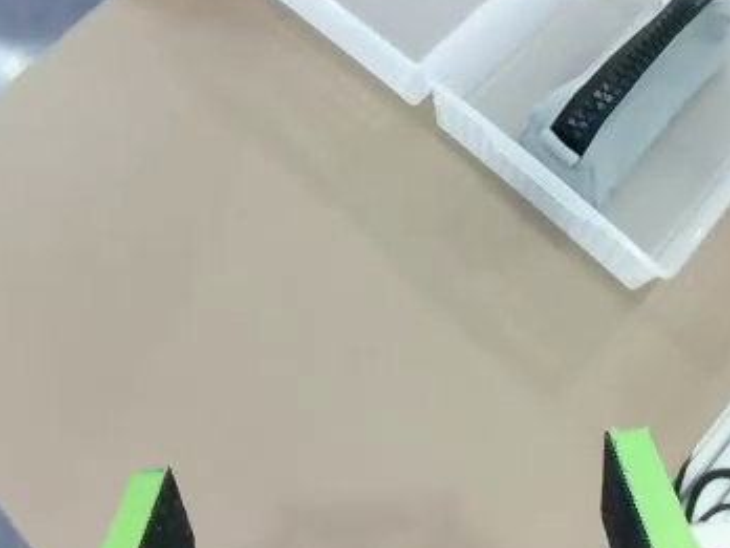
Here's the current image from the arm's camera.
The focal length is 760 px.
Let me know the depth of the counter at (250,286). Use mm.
Depth: 541 millimetres.
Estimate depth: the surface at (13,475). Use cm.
It's 50.5 centimetres away.
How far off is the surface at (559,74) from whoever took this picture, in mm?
Roughly 579 millimetres from the viewpoint.
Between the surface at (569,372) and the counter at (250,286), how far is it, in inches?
approx 9.2 inches
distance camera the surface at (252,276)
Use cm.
About 54.3 centimetres.
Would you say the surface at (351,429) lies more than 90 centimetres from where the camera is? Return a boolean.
false
